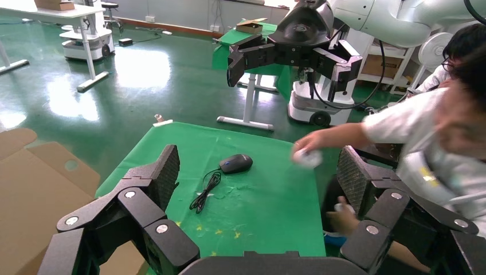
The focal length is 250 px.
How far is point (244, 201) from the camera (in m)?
0.673
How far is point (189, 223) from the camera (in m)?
0.600
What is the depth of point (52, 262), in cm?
7.4
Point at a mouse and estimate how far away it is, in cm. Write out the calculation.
Location: (235, 164)
Opposite edges: (220, 166), (252, 160)
Apparent size = √((252 − 220)² + (166 − 160)²) = 33 px
Physical size ≈ 9.9 cm
Depth = focal length × physical size / apparent size = 250 × 9.9 / 33 = 75.0 cm
